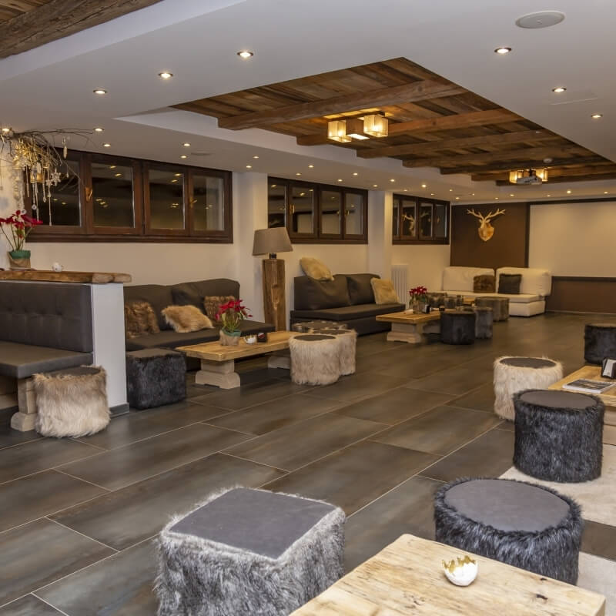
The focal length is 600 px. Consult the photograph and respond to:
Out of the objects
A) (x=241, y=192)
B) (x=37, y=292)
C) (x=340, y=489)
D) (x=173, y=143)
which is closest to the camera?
(x=340, y=489)

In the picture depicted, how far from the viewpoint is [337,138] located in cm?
580

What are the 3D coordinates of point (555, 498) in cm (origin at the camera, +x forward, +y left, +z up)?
(216, -89, -69)

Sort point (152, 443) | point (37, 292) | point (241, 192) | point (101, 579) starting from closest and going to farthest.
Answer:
1. point (101, 579)
2. point (152, 443)
3. point (37, 292)
4. point (241, 192)

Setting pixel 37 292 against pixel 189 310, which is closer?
pixel 37 292

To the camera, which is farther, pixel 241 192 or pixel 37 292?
pixel 241 192

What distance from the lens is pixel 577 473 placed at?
10.9 feet

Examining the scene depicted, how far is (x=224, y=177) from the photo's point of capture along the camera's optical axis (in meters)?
8.09

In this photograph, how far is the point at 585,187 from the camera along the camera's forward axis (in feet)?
34.6

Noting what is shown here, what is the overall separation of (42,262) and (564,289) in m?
10.3

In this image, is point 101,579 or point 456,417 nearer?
point 101,579

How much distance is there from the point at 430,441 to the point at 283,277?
431 centimetres

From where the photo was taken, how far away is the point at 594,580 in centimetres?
236

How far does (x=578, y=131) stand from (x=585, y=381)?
2.75 meters

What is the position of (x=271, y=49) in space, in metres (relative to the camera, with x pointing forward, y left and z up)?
(3.29, 0.20, 1.42)

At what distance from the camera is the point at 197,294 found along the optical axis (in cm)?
711

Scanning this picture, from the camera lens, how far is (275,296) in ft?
26.3

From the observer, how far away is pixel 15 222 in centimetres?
536

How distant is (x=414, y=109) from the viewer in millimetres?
5688

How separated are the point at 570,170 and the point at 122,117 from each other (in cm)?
725

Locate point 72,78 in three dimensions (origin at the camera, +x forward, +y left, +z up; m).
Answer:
(3.82, 1.50, 1.46)

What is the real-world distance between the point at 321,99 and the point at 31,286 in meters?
2.91

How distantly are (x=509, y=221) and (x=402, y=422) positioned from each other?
9.71m
